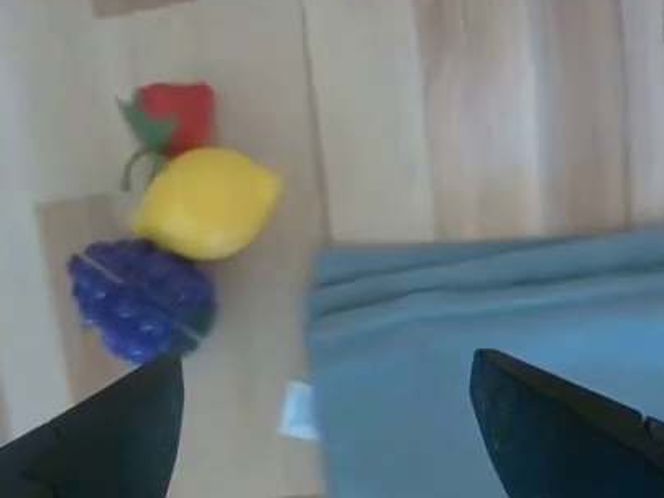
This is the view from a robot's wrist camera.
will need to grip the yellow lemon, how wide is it 43 mm
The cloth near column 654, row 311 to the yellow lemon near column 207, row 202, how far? 174 mm
